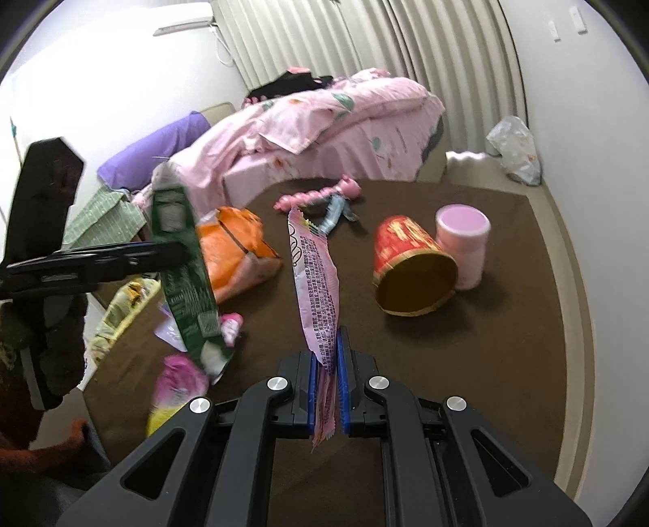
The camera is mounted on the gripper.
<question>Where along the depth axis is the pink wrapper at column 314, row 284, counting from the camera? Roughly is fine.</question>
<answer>That's 4 inches.</answer>
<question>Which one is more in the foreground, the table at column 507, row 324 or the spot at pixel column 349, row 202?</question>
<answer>Going with the table at column 507, row 324.</answer>
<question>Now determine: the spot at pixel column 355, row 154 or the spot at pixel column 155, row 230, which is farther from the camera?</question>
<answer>The spot at pixel column 355, row 154, it's more distant.</answer>
